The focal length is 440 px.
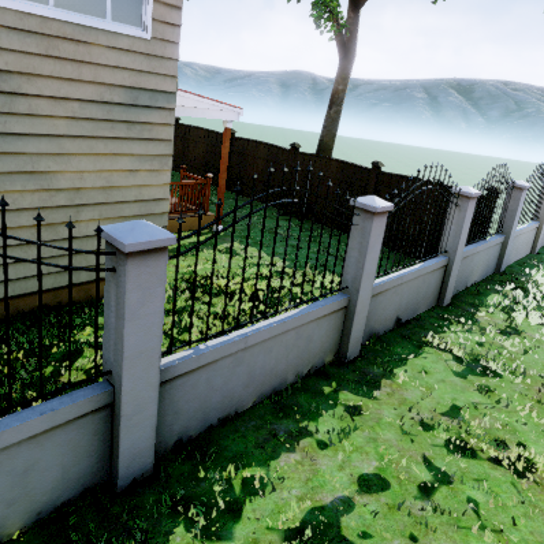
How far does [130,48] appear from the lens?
607 centimetres

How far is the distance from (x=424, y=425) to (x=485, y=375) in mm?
1820

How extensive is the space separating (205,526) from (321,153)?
11.2 metres

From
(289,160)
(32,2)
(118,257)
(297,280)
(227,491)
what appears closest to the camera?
(118,257)

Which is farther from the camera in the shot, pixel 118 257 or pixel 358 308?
pixel 358 308

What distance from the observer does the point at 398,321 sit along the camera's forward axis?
760cm

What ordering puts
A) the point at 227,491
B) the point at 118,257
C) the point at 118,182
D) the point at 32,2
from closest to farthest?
the point at 118,257, the point at 227,491, the point at 32,2, the point at 118,182

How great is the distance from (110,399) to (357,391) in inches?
127

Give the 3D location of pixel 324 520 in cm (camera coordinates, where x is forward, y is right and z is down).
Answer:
(410, 47, 214)

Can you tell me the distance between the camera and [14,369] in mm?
5355

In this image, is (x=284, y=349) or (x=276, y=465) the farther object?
(x=284, y=349)

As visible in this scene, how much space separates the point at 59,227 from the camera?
6401 millimetres

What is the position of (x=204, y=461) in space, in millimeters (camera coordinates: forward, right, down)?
(4534, -646, 1806)

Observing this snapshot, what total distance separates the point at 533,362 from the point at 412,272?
7.69 feet

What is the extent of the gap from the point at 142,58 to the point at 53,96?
1.41 meters

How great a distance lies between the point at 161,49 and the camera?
252 inches

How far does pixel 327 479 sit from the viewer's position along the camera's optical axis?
14.8 feet

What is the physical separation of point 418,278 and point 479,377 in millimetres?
1911

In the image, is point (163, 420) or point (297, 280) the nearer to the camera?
point (163, 420)

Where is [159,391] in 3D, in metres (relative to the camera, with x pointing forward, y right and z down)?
(4.20, -1.02, 1.06)

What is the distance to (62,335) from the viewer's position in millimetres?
6057

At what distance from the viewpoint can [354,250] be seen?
5.94 metres

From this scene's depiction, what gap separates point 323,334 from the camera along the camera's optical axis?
596 cm
